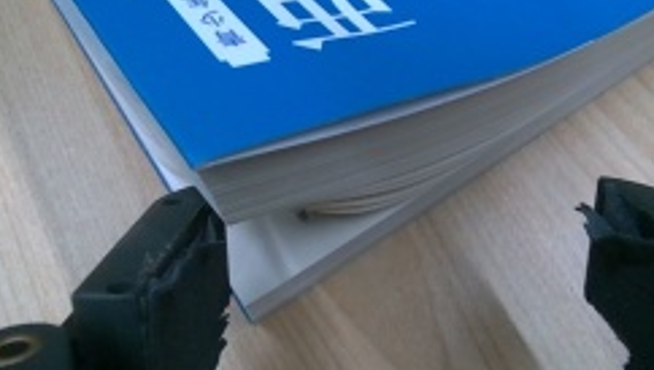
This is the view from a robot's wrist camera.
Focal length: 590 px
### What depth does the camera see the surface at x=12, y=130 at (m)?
0.144 metres

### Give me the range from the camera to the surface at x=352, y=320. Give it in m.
0.123 metres

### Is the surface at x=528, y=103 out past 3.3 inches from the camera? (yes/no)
yes

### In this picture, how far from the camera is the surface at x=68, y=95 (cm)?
14.8 centimetres

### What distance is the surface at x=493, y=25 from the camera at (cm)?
10.7 centimetres

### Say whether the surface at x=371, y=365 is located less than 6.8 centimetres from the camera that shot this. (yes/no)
no

